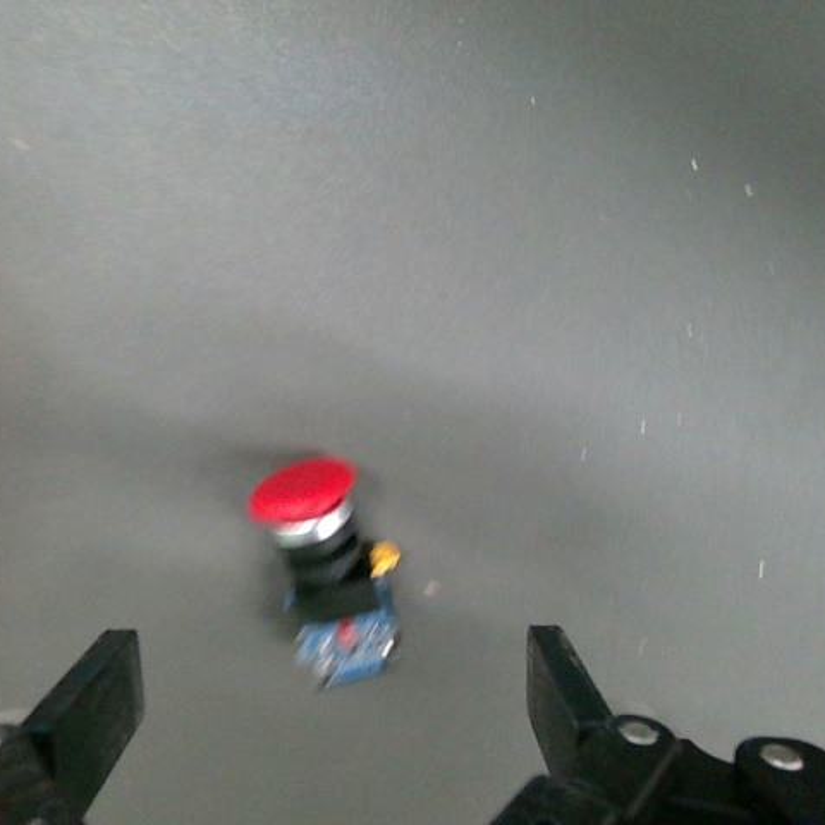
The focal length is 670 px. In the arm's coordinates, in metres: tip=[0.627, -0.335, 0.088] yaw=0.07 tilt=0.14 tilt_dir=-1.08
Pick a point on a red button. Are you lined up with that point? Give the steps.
Red button: at (323, 568)
Spot straight below the gripper: (336, 554)
Error right in the image ≈ -0.004 m
Error up in the image ≈ -0.005 m
Image right, in the arm's axes = (cos(yaw), sin(yaw)) = (cos(0.07), sin(0.07)) = (0.998, 0.070)
Image up, in the arm's axes = (-sin(yaw), cos(yaw)) = (-0.070, 0.998)
Move = error right × image right + error up × image up = -0.004 × (0.998, 0.070) + (-0.005) × (-0.070, 0.998) = (-0.004, -0.005) m
Target = tip + move = (0.627, -0.335) + (-0.004, -0.005) = (0.623, -0.340) m
Distance to move = √((-0.004)² + (-0.005)²) = 0.006 m
Lined up (within 0.02 m)? 0.006 < 0.02, so yes
